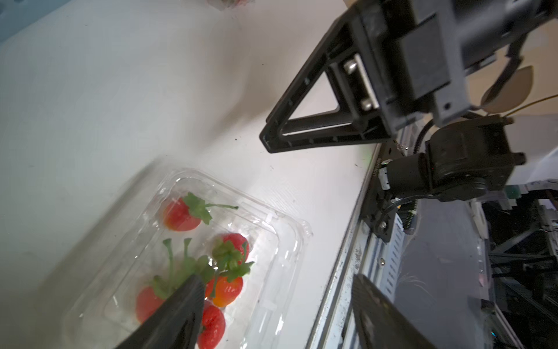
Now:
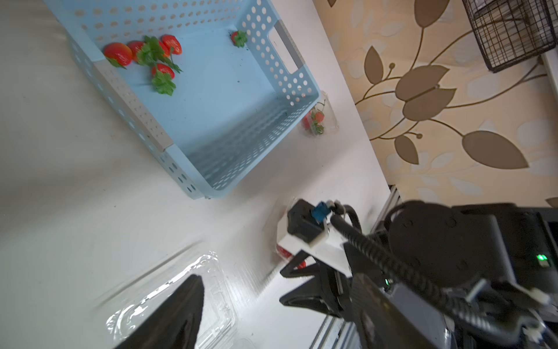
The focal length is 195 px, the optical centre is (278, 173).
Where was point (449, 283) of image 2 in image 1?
moved
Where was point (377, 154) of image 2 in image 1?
hidden
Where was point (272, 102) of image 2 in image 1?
out of view
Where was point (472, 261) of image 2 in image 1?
moved
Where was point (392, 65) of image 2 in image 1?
out of view
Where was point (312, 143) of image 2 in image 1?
[229, 20]
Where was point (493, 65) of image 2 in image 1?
out of view
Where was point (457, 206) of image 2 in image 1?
moved
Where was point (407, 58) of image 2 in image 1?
out of view
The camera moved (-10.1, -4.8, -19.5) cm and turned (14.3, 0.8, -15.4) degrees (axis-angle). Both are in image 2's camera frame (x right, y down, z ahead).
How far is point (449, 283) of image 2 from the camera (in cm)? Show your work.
Same point in image 1: it moved, so can't triangulate
Depth: about 14.0 cm
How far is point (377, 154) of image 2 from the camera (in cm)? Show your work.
Same point in image 1: hidden, so can't triangulate
Depth: about 73.7 cm
